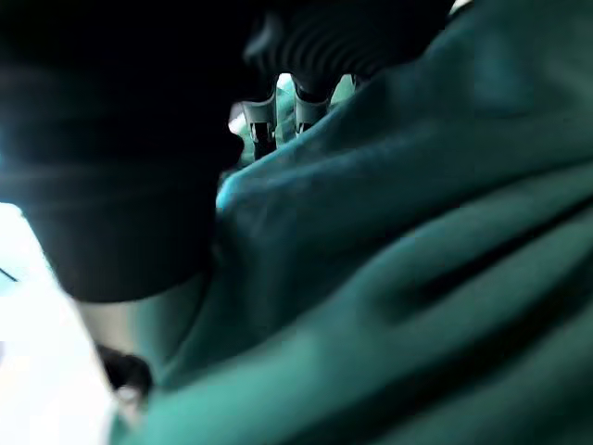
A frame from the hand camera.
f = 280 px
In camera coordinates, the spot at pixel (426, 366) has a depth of 3 inches.
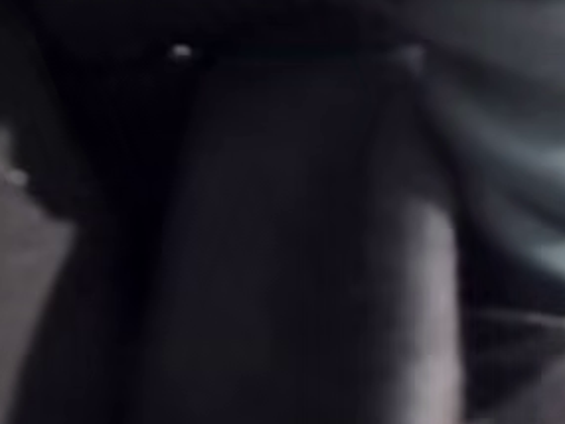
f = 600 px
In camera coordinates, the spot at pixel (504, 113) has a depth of 3 inches.
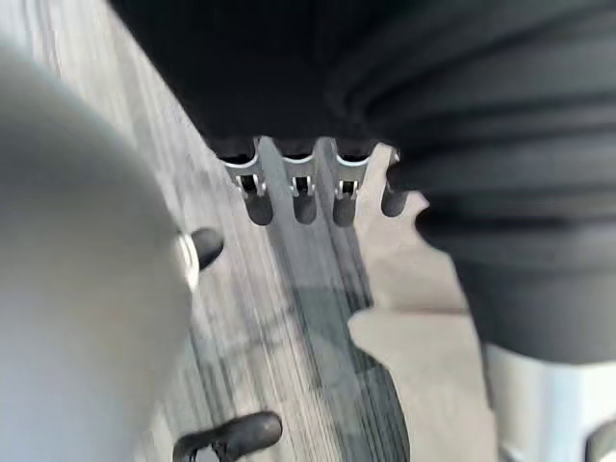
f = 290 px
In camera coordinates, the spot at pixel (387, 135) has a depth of 3 inches.
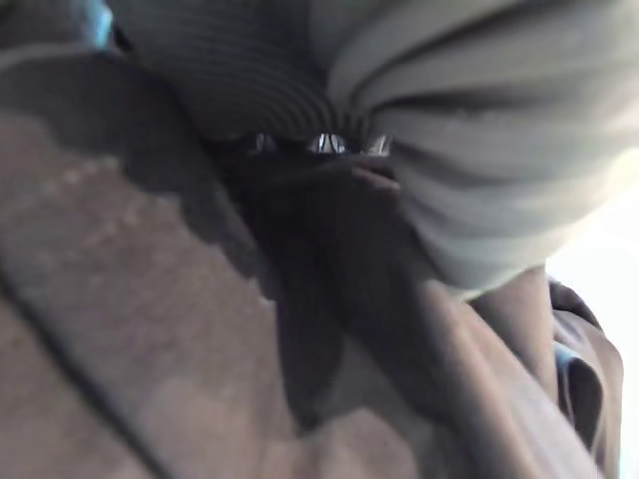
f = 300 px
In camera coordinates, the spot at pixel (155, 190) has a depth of 3 inches.
